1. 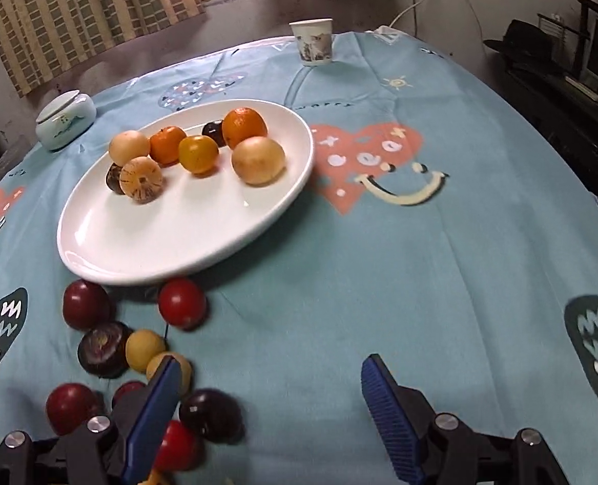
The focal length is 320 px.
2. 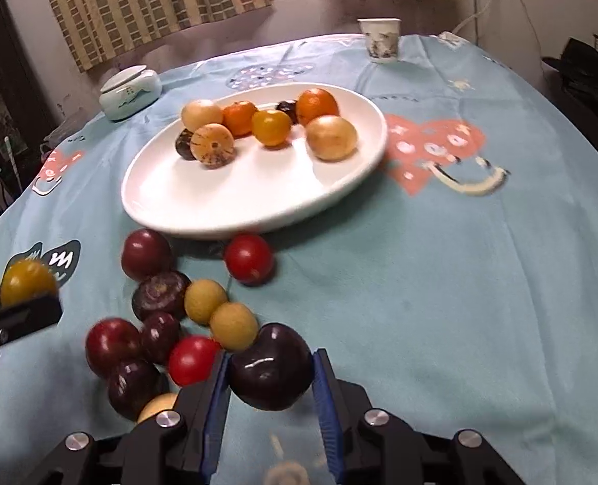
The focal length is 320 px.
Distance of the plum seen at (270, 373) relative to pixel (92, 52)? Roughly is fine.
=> 152 centimeters
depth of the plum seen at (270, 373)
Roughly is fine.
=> 10 centimeters
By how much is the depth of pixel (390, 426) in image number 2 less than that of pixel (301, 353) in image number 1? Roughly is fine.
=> 10 centimeters
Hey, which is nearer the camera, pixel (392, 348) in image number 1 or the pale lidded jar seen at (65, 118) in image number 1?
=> pixel (392, 348) in image number 1
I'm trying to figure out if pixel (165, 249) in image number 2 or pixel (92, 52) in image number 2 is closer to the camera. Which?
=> pixel (165, 249) in image number 2
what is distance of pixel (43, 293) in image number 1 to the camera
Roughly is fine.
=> 23 centimeters
